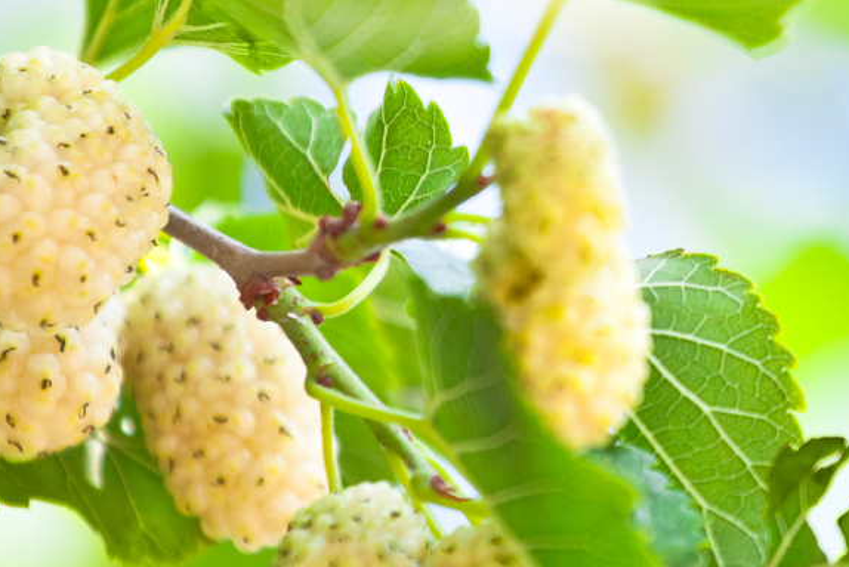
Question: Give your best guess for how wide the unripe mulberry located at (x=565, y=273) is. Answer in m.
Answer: Around 0.011 meters across.

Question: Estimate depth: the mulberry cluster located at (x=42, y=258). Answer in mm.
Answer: Roughly 167 millimeters.

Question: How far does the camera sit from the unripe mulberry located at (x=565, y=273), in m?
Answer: Its depth is about 0.152 meters.

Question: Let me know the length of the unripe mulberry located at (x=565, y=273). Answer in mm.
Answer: Looks like 24 millimeters.

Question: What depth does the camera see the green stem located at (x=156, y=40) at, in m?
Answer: I'd estimate 0.187 meters.

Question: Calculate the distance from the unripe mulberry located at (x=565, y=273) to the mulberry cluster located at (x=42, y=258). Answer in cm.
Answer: About 4.0 centimeters apart.

